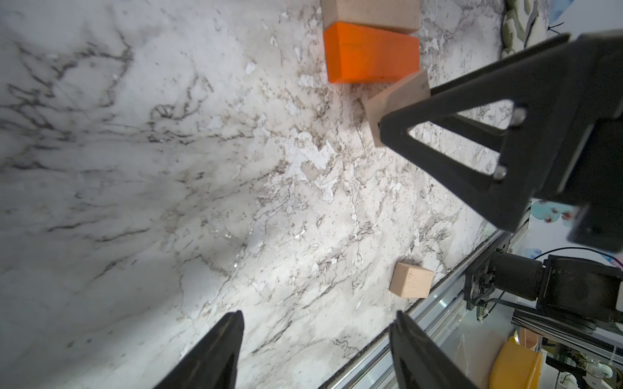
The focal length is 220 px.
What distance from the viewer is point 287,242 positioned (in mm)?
142

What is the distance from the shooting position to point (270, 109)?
0.124m

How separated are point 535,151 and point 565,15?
2.475 ft

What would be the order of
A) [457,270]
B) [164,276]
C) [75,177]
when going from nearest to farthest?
[75,177], [164,276], [457,270]

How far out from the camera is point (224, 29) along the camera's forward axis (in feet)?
0.346

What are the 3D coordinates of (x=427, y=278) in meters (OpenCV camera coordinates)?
(0.122, 0.082, 0.236)

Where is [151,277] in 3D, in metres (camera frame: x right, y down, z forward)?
(-0.075, 0.034, 0.101)

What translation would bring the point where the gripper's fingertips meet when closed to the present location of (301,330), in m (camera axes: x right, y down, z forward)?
(-0.009, 0.040, 0.064)

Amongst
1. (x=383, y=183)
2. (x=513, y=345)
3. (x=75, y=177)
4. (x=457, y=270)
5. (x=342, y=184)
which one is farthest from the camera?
(x=513, y=345)

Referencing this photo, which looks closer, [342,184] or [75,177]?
[75,177]

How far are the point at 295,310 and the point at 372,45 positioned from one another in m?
0.177

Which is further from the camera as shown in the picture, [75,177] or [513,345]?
[513,345]

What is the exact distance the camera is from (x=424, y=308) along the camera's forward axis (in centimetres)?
26.8

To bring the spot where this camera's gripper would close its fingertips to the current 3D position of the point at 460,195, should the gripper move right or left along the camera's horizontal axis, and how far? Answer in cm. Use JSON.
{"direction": "right", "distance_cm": 7.2}

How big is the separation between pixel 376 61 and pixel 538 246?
722mm

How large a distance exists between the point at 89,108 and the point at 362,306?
0.213 m

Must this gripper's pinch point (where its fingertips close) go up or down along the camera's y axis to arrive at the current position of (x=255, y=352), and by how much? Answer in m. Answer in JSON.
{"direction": "down", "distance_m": 0.041}

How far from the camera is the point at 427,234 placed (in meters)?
0.254

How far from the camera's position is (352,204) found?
174 mm

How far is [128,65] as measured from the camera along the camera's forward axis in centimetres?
8.7

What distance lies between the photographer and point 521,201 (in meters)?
0.087

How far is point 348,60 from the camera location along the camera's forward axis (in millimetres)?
135

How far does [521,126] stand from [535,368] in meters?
0.713

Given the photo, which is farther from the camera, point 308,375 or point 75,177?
point 308,375

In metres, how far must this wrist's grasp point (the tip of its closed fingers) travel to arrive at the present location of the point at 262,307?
0.056

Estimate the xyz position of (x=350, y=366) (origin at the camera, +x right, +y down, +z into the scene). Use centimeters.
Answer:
(3.3, 14.3, 19.8)

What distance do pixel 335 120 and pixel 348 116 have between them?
12mm
